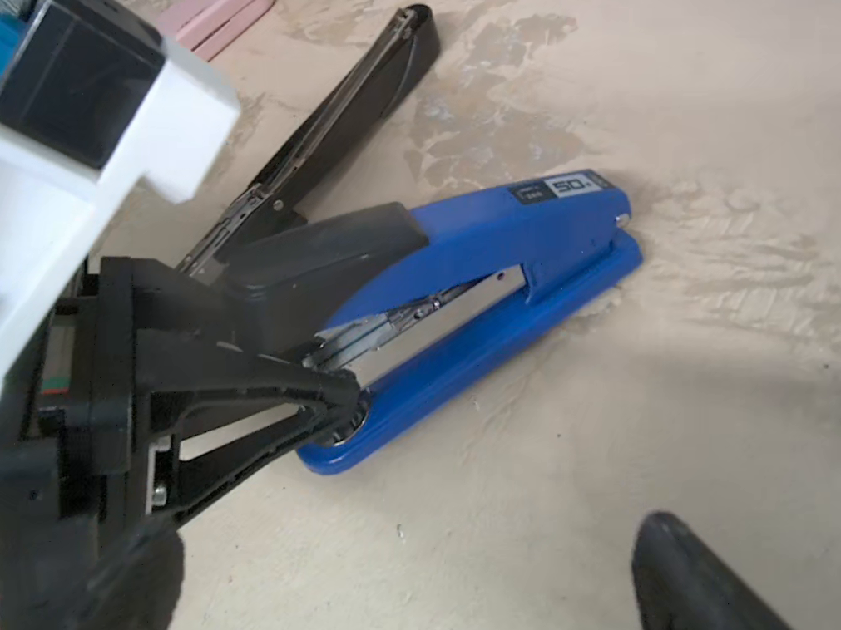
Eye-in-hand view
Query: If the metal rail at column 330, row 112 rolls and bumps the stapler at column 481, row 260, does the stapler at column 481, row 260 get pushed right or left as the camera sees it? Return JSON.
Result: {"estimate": "right"}
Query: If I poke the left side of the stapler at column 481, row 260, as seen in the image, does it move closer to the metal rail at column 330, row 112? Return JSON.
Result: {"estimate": "no"}
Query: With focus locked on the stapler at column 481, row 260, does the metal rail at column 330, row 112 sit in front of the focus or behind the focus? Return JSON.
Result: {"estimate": "behind the focus"}
